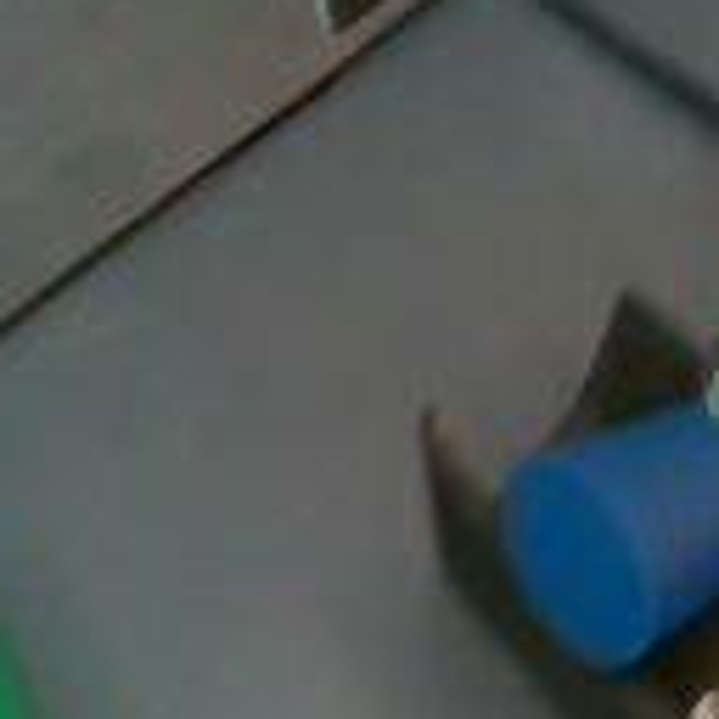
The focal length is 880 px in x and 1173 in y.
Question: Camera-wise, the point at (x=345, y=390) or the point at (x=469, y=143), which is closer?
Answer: The point at (x=345, y=390).

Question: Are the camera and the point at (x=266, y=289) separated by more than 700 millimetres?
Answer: No.

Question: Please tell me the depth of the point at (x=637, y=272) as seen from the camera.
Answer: 382 millimetres.

